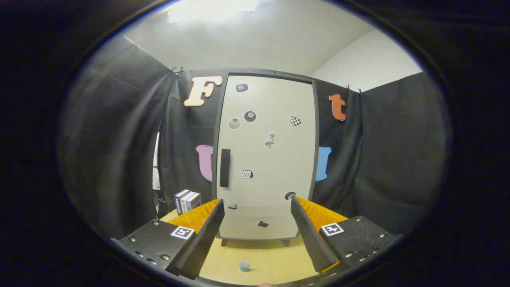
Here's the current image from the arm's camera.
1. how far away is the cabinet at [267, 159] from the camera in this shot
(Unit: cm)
around 42.7 cm
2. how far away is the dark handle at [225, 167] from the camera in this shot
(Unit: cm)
around 41.4 cm
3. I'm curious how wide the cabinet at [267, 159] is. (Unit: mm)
around 361 mm
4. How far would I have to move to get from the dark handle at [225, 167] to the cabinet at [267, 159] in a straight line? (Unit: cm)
around 14.1 cm
